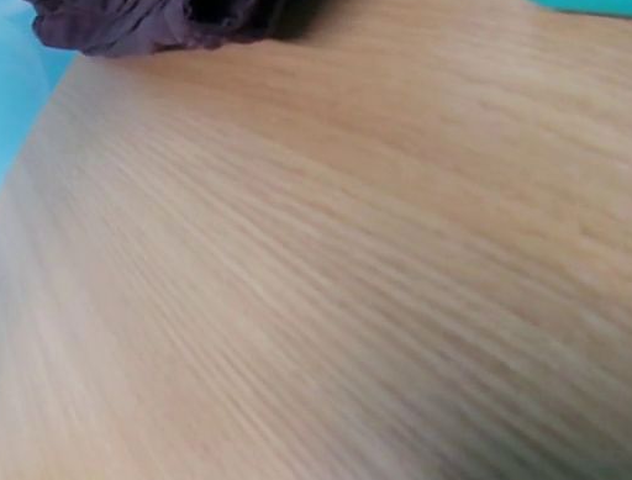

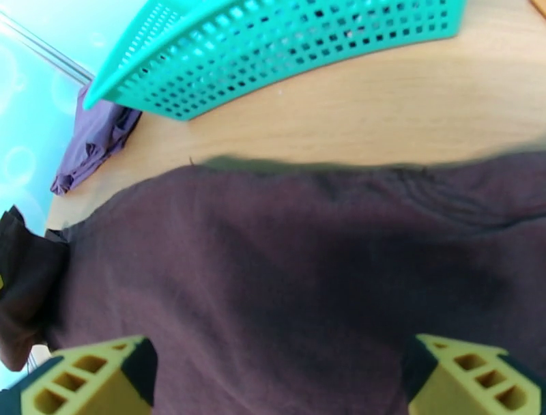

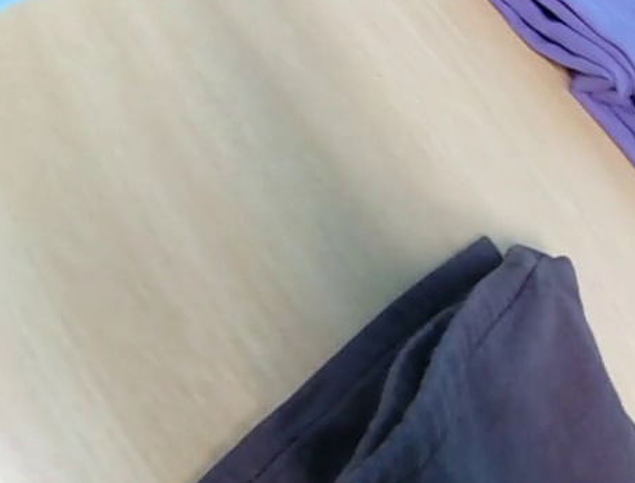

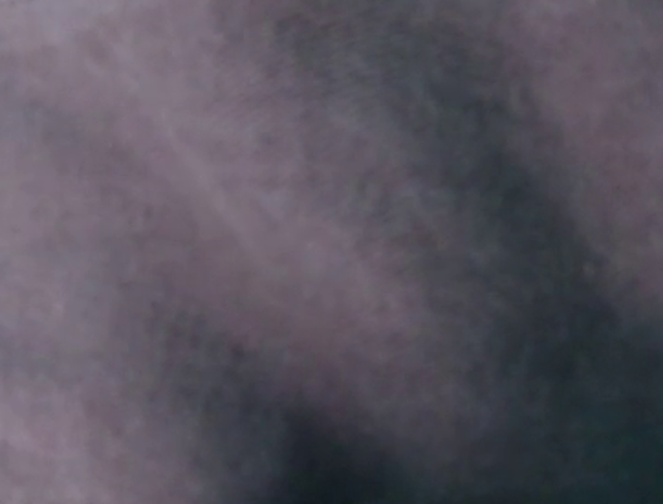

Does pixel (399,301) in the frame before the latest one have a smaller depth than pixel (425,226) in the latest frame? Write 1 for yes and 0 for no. 0
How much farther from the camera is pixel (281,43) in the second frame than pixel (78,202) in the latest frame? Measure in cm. 4.8
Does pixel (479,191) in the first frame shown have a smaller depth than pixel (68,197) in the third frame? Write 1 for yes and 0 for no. 1
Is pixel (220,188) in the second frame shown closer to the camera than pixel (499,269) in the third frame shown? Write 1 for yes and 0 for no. 1
